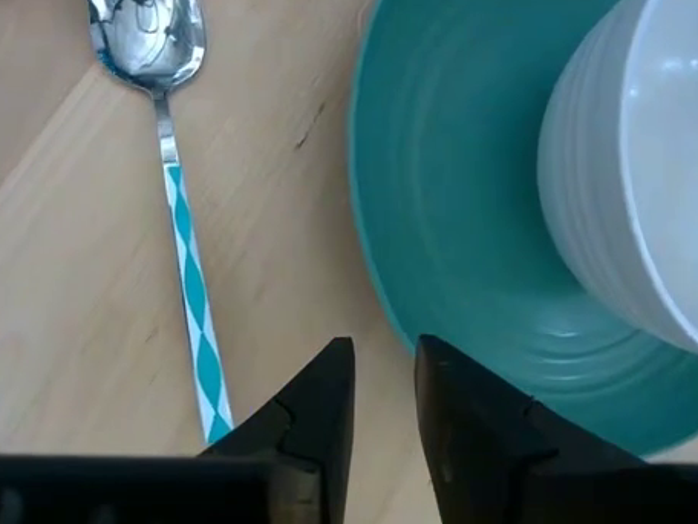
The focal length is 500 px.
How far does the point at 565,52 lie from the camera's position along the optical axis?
0.715 feet

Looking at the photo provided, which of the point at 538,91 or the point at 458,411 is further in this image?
the point at 538,91

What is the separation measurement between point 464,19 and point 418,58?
26 mm

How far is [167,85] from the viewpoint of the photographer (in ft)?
0.56

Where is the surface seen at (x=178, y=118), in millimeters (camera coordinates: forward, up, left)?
(177, 52, 62)

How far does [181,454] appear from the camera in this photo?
18.5 centimetres

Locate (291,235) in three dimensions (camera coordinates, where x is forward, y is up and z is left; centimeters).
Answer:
(19.2, 1.0, 2.3)

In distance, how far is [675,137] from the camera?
220 mm

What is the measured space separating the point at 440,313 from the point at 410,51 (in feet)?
0.34

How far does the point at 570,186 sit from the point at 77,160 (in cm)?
16.6

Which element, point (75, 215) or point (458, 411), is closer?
point (458, 411)

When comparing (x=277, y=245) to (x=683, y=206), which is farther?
(x=683, y=206)

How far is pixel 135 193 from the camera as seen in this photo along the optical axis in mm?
172

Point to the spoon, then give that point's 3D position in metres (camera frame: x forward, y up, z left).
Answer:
[173,172], at (0.170, 0.031, 0.061)

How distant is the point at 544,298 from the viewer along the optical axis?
0.22 metres

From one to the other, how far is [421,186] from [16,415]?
168mm

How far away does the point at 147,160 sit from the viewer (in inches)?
6.82

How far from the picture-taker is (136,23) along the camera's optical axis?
0.16m
